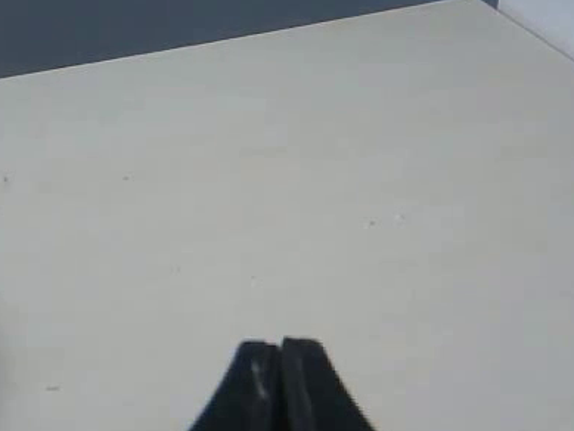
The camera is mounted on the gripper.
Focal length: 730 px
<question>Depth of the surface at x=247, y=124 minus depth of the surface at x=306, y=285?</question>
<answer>0.145 metres.</answer>
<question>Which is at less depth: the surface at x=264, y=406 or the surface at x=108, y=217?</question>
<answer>The surface at x=264, y=406.</answer>
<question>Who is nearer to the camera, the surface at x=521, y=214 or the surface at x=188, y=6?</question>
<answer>The surface at x=521, y=214.</answer>
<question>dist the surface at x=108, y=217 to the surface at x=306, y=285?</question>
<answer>0.141 metres.</answer>
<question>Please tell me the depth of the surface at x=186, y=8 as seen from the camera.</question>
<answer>0.805 metres.</answer>
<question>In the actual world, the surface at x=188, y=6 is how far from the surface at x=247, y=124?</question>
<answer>0.331 metres.</answer>
